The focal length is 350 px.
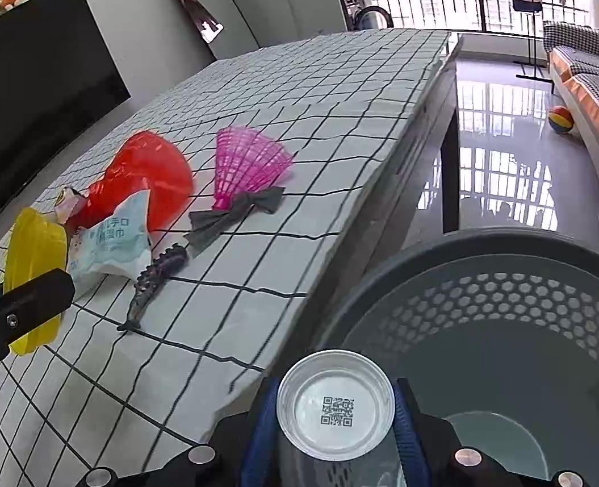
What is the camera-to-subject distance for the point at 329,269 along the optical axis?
0.201 meters

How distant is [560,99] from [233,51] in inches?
92.59

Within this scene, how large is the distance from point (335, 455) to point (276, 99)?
1.585 ft

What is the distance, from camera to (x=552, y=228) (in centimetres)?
110.6

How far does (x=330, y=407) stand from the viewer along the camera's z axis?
11.5 cm

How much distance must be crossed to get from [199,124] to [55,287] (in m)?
0.446

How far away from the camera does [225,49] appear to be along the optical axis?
2.037 metres

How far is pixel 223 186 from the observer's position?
0.271 meters

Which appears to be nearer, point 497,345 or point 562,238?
point 562,238

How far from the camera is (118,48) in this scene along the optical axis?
1.521 m

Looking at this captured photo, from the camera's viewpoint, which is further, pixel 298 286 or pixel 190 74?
pixel 190 74

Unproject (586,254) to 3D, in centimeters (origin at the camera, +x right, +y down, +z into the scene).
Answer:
(19.5, -0.3, 18.1)

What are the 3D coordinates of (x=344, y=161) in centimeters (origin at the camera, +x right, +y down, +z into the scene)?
(3.6, -6.9, 28.5)

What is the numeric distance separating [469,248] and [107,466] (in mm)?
270

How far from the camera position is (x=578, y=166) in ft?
4.365

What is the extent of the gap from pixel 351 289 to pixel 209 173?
21.3 cm

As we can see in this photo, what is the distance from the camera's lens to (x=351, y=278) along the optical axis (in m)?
0.232

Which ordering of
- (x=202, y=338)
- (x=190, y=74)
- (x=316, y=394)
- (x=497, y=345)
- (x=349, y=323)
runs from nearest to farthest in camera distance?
1. (x=316, y=394)
2. (x=202, y=338)
3. (x=349, y=323)
4. (x=497, y=345)
5. (x=190, y=74)

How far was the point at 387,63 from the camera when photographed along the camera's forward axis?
1.689 feet

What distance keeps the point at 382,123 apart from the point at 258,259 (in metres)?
0.200

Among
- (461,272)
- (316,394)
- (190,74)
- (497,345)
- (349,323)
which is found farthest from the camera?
(190,74)

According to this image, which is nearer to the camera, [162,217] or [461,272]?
[461,272]

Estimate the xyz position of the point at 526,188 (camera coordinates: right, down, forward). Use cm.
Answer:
(98.9, -28.9, 131.3)
